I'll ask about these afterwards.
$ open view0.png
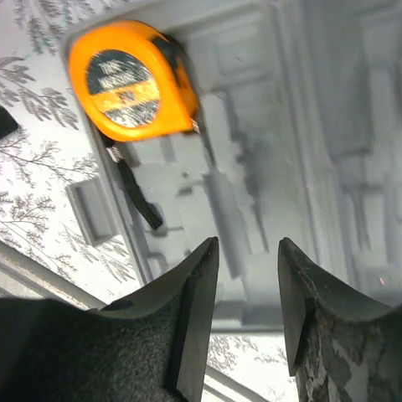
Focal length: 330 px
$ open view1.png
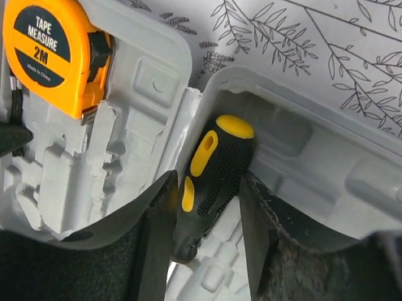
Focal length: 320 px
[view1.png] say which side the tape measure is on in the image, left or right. left
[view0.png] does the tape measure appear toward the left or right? left
